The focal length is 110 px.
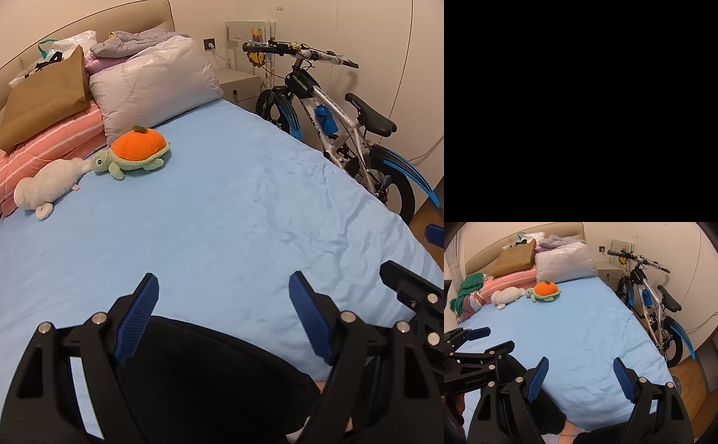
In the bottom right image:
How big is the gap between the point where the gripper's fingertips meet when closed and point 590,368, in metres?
0.255

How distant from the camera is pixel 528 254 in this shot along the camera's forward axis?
1.935 feet

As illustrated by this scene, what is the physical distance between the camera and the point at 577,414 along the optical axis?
0.262 m

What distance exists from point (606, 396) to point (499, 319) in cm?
73.6

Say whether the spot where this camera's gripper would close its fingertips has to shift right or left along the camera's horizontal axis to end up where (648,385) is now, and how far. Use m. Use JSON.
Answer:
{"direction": "right", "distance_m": 0.055}

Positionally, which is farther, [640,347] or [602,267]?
[602,267]

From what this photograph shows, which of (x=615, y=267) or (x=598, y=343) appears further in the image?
(x=615, y=267)

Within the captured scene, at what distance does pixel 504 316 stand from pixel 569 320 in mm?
451

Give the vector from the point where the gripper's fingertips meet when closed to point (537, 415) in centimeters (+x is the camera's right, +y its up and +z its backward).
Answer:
(-11.3, -17.9, -5.8)

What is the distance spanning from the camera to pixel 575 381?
33.1cm

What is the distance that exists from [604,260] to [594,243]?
0.326 m

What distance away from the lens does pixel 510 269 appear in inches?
23.42

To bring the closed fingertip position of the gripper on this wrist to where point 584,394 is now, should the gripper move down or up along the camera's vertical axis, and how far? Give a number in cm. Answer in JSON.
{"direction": "down", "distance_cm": 17.1}

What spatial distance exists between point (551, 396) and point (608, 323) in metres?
0.402

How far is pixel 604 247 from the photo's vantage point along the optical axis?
1.136 metres

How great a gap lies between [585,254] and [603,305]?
1.497ft

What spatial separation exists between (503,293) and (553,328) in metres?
0.550

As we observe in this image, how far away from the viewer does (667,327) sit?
58.2 centimetres

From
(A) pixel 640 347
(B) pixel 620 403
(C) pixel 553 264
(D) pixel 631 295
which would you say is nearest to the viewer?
(B) pixel 620 403

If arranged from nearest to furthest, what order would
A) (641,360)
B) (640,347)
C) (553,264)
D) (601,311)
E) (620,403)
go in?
(620,403), (641,360), (640,347), (601,311), (553,264)

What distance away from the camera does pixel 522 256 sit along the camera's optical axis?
0.586 meters

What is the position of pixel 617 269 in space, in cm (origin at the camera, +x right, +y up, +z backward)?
(46.2, 78.3, -110.4)

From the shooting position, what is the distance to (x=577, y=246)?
0.608 m

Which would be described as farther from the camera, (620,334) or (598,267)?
(598,267)

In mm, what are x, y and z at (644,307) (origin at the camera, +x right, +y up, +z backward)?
(583, 225, -814)

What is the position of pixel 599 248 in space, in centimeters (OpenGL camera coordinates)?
(26.9, 119.2, -113.4)

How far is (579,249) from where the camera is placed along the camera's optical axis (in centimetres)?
61.6
